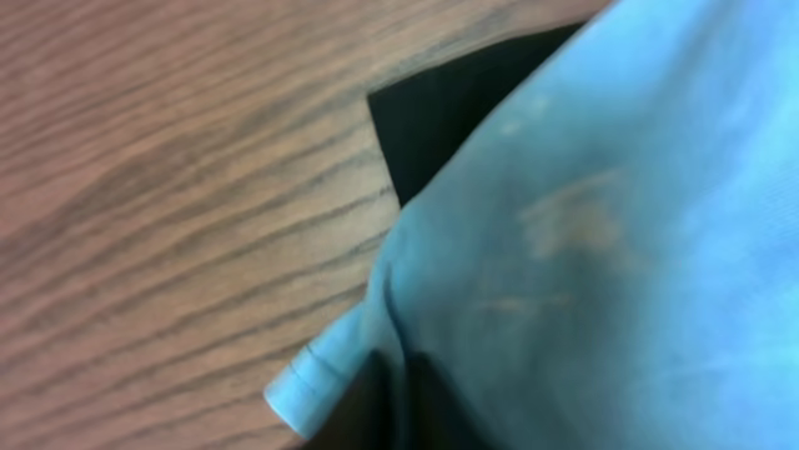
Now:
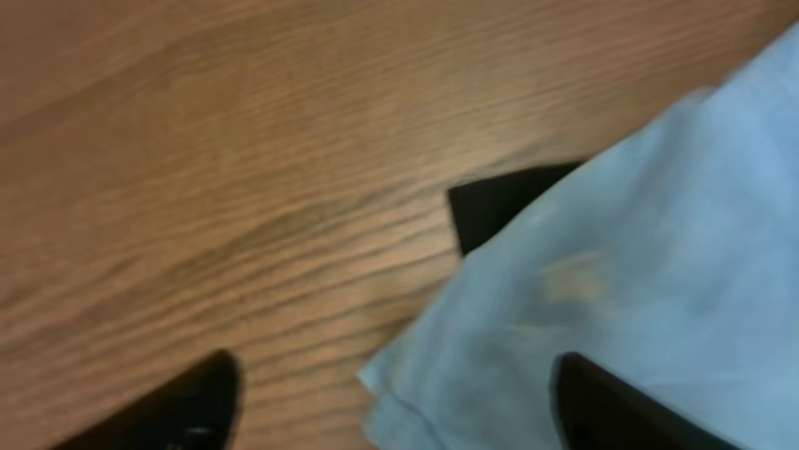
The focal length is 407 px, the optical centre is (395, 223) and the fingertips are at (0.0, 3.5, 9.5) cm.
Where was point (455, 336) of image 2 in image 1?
[398, 323]
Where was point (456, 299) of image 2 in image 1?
[394, 269]
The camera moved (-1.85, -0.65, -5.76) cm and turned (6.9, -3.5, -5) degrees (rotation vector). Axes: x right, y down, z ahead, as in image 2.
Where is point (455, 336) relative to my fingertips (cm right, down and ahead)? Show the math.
Same point in image 1: (398, 323)
Lens distortion: small
Corrected for the turn = (398, 323) rotated by (-6.9, 3.5, 5) degrees = (412, 378)
Parallax in x = 412 − 455 = -43 px
Pixels from centre = 412 − 395 = 17 px
Depth = (focal length × move right − pixels from centre × move ahead) / parallax = (407 × (-1.85) − 17 × (-5.76)) / (-43) = (-752.95 − (-97.92)) / (-43) = -655.03 / (-43) = 15.2 cm
Right of the camera = (x − centre x) × depth / focal length = (455 − 395) × 15.2 / 407 = 2.2 cm
Down from the camera = (y − centre y) × depth / focal length = (336 − 223) × 15.2 / 407 = 4.2 cm
Offset = (right, down, depth) − fingertips = (2.2, 4.2, 15.2) − (0.0, 3.5, 9.5) = (2.2, 0.7, 5.7) cm
Between the fingers? no
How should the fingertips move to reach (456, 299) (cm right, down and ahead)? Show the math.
Same point in image 1: (394, 269)
Lens distortion: small
Corrected for the turn = (394, 269) rotated by (-6.9, 3.5, 5) degrees = (413, 320)
Parallax in x = 413 − 456 = -43 px
Pixels from centre = 413 − 395 = 18 px
Depth = (focal length × move right − pixels from centre × move ahead) / parallax = (407 × (-1.85) − 18 × (-5.76)) / (-43) = (-752.95 − (-103.68)) / (-43) = -649.27 / (-43) = 15.1 cm
Right of the camera = (x − centre x) × depth / focal length = (456 − 395) × 15.1 / 407 = 2.3 cm
Down from the camera = (y − centre y) × depth / focal length = (299 − 223) × 15.1 / 407 = 2.8 cm
Offset = (right, down, depth) − fingertips = (2.3, 2.8, 15.1) − (0.0, 3.5, 9.5) = (2.3, -0.7, 5.6) cm
Between the fingers? no
